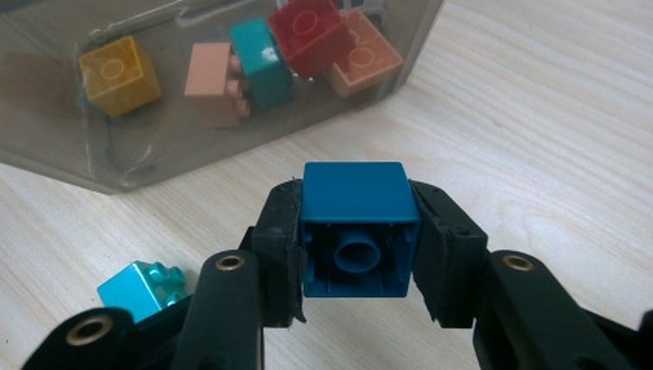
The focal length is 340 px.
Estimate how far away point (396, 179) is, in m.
0.10
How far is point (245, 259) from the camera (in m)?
0.07
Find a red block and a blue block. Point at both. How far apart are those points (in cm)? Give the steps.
Red block: at (316, 42), depth ~ 12.5 cm
Blue block: at (359, 213), depth ~ 8.7 cm
Offset across the image ~ 6.2 cm
Depth offset = 12.5 - 8.7 = 3.8 cm
Distance = sqrt(offset across the image**2 + depth offset**2) = sqrt(6.2**2 + 3.8**2) = 7.3 cm
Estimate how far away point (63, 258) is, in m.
0.17
